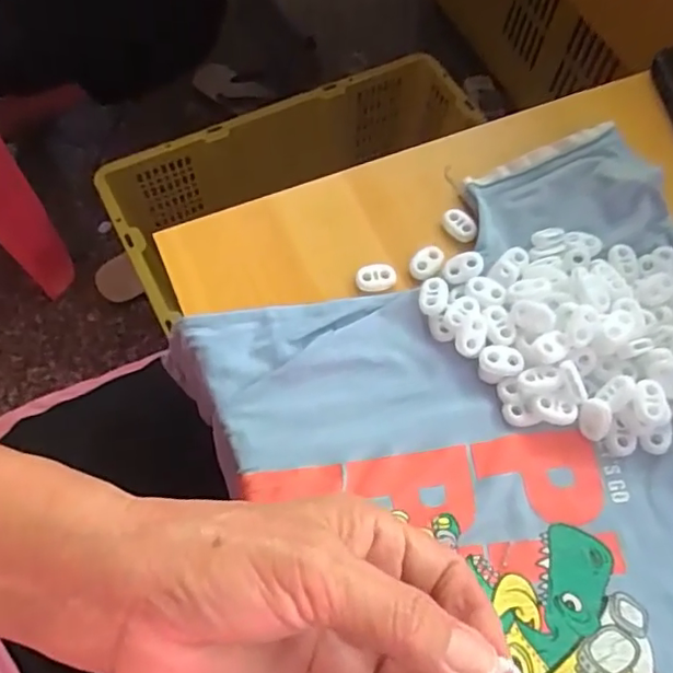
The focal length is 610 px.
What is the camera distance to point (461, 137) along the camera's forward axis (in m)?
0.391

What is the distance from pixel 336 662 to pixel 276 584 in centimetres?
5.8

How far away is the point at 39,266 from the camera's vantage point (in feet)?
2.774

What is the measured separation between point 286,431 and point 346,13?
52.78 inches

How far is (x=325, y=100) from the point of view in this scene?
799mm

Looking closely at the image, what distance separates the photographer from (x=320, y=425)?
309 millimetres

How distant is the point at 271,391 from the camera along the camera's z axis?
0.313 m

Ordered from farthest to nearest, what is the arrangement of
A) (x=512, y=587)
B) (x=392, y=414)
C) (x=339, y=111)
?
(x=339, y=111), (x=392, y=414), (x=512, y=587)

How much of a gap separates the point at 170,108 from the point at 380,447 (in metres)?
0.982

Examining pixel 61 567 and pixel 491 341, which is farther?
pixel 491 341

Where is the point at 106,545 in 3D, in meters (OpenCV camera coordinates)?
(-0.073, 0.066, 0.198)

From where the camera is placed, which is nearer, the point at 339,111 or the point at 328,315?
the point at 328,315

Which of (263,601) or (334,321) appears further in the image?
(334,321)

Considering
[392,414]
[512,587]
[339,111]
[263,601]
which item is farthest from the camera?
[339,111]

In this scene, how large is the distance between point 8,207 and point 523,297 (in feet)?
2.233

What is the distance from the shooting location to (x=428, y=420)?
31.0cm

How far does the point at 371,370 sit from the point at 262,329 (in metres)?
0.062

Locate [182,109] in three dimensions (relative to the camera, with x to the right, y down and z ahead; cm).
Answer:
(-27.9, -41.0, 111.4)

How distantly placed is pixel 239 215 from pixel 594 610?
0.277 meters

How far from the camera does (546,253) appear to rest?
342 mm

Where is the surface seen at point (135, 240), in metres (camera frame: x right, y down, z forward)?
(-0.224, -0.107, 0.688)

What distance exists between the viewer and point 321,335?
32.5 centimetres

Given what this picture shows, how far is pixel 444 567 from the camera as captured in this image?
224 millimetres
